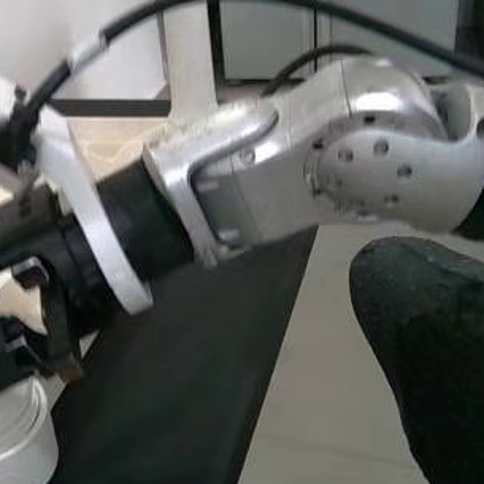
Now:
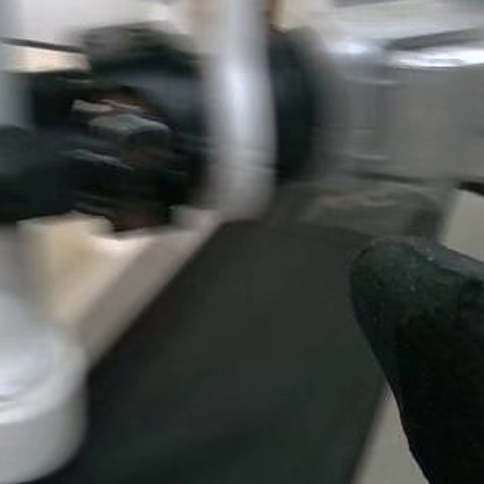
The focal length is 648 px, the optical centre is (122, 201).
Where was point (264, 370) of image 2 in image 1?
[181, 350]
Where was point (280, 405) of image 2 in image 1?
[195, 376]
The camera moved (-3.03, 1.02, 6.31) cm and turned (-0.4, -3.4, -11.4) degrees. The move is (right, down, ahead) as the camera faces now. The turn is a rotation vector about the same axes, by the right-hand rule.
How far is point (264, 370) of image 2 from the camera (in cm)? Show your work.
In image 1: (181, 350)
Lens distortion: small
Without the rotation = (181, 350) rotated by (0.4, 3.4, 11.4) degrees = (189, 359)
Disparity in x = 189 - 264 = -75 px
Pixels from centre = 189 - 122 = 67 px
Depth = (focal length * move right - pixels from centre * move ahead) / disparity = (648 * (-3.03) - 67 * 6.31) / (-75) = (-1963.44 - 422.77) / (-75) = -2386.21 / (-75) = 31.8 cm
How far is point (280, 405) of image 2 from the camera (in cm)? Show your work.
In image 1: (195, 376)
Lens distortion: small
Without the rotation = (195, 376) rotated by (0.4, 3.4, 11.4) degrees = (198, 387)
Disparity in x = 198 - 280 = -82 px
Pixels from centre = 198 - 122 = 76 px
Depth = (focal length * move right - pixels from centre * move ahead) / disparity = (648 * (-3.03) - 76 * 6.31) / (-82) = (-1963.44 - 479.56) / (-82) = -2443 / (-82) = 29.8 cm
